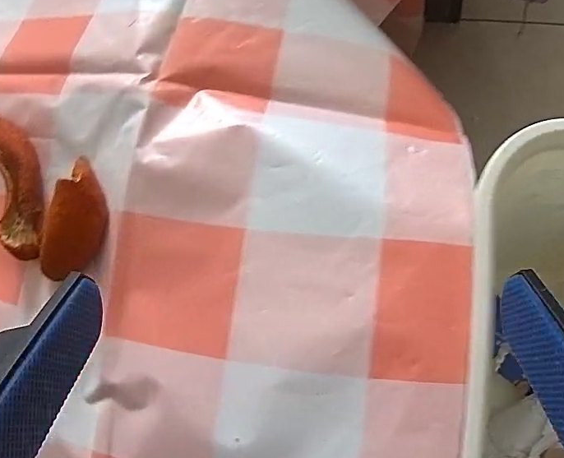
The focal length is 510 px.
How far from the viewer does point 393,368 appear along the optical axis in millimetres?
186

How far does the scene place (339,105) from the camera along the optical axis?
9.31 inches

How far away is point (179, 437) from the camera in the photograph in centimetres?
19.6

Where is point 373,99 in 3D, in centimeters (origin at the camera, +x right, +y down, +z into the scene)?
(4.5, -6.2, 23.8)

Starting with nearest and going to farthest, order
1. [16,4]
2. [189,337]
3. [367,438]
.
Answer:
[367,438] < [189,337] < [16,4]

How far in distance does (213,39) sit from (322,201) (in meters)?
0.104

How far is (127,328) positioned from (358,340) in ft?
0.318

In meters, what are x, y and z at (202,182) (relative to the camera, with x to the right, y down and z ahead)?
(-0.034, -0.020, 0.218)

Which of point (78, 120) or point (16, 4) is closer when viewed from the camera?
point (78, 120)

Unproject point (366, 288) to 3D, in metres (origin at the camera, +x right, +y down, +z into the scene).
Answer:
(0.033, 0.024, 0.196)

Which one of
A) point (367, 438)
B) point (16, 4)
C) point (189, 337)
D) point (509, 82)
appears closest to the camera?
point (367, 438)

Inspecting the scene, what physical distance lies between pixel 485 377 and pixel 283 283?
88 mm

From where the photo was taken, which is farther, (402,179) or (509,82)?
(509,82)

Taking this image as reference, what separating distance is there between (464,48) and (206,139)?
382 mm

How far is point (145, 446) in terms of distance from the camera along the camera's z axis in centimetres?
19.8

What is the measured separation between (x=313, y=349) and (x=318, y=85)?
4.90 inches

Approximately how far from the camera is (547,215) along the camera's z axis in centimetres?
27.6

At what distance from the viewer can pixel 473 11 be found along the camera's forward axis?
1.633ft

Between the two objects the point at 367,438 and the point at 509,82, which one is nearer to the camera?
the point at 367,438

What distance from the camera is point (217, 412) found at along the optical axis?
0.641ft

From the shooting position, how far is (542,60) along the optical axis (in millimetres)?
470

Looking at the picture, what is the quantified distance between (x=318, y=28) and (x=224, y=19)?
5.0 centimetres

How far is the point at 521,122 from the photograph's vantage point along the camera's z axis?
0.459 meters
